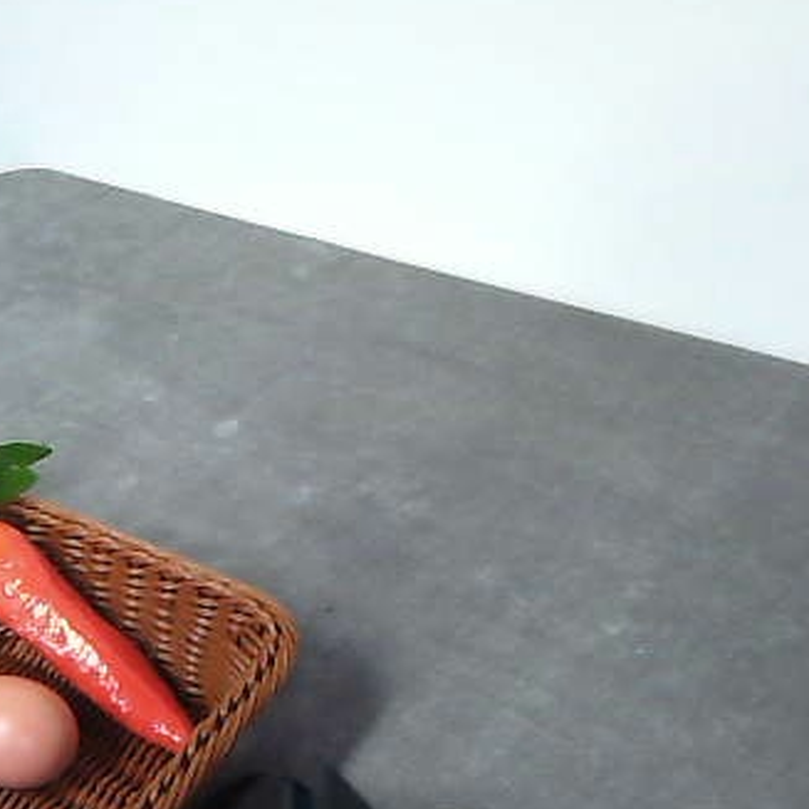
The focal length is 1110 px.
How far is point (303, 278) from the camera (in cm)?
78.2
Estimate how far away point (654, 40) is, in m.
0.579
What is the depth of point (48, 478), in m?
0.646
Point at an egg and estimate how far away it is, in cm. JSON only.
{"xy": [11, 726], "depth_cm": 44.0}
